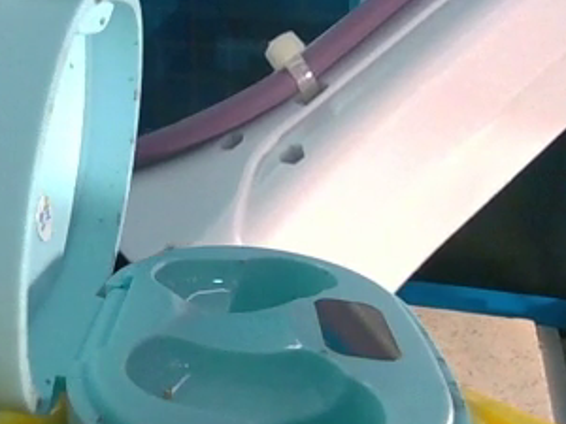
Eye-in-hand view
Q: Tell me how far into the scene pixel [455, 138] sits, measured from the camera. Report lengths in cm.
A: Roughly 18.0 cm.
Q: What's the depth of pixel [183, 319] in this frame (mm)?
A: Roughly 83 mm.
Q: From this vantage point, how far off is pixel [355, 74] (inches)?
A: Roughly 6.9 in.
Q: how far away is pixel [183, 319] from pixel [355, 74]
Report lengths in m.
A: Roughly 0.107 m.
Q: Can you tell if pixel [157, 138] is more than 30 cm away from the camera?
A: No.
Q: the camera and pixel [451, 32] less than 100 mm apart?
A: No.
